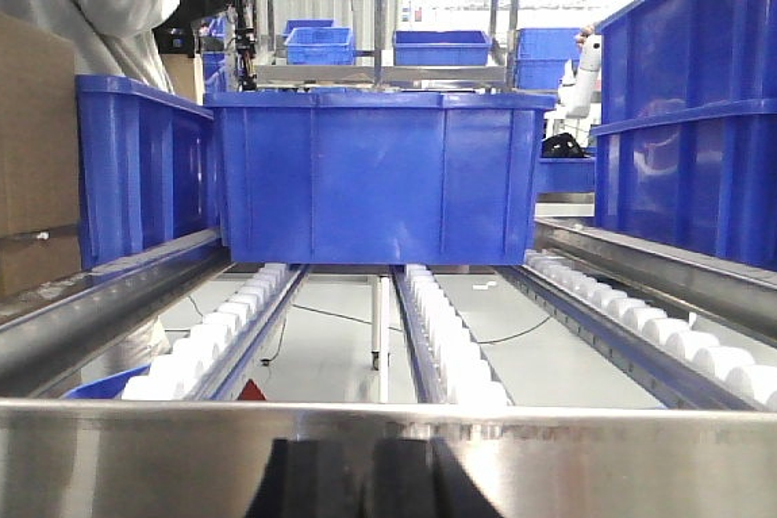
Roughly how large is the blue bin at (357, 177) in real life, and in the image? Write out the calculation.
True size ≈ 31.4 cm
Endpoints: (224, 177), (531, 177)
Size in pixels = 531 - 224 = 307 px
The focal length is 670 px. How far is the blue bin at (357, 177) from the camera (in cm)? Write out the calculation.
Distance from the camera = focal length * true size / size in pixels = 670 * 31.4 / 307 = 68.5 cm
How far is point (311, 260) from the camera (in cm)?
70.8
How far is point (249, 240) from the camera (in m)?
0.70
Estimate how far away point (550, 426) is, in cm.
22.0
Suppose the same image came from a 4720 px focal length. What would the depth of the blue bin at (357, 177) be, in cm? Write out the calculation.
Distance from the camera = focal length * true size / size in pixels = 4720 * 31.4 / 307 = 482.8 cm
